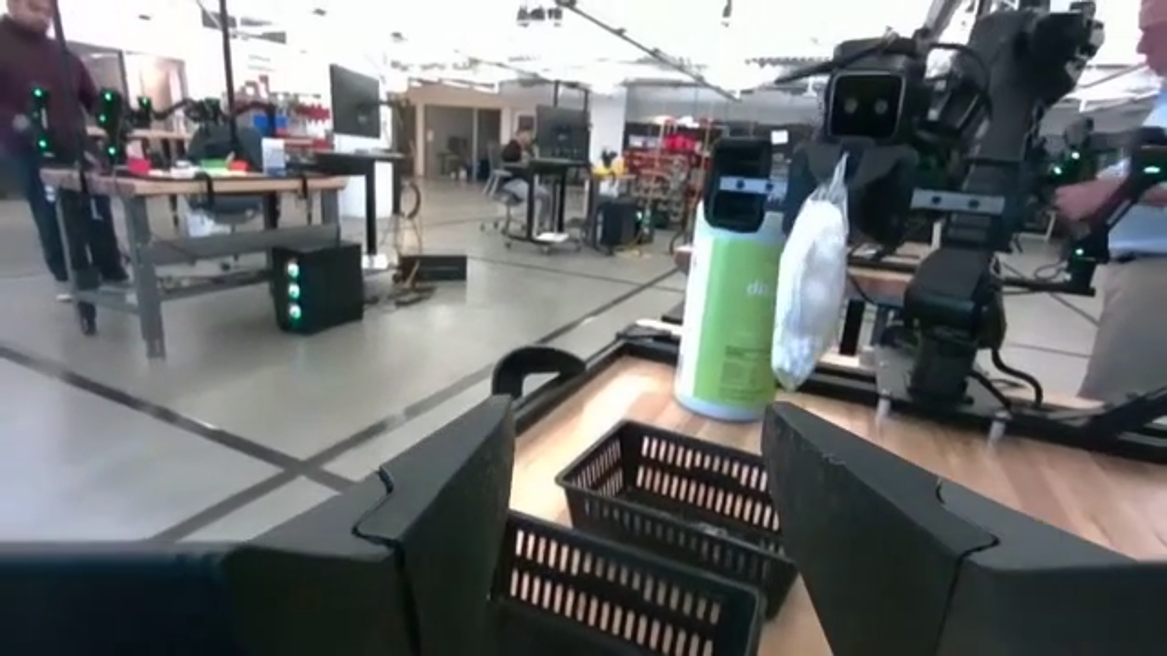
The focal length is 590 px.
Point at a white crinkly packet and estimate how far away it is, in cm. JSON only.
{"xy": [810, 290], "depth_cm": 28.3}
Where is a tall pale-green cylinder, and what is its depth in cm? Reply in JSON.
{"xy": [733, 299], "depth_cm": 57.7}
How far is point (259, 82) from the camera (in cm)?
400.9
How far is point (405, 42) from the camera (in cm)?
467.1
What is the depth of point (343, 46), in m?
4.571
